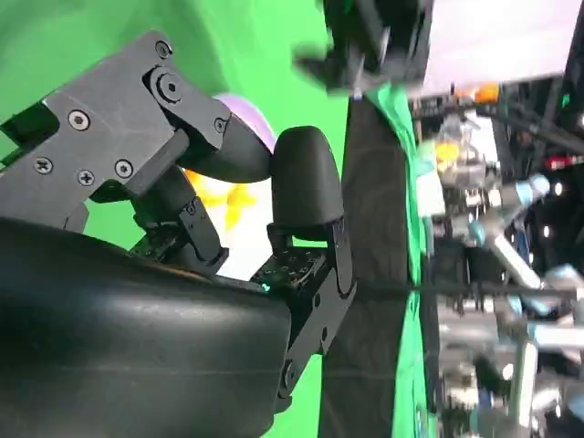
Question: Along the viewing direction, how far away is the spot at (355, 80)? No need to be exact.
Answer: 0.22 m

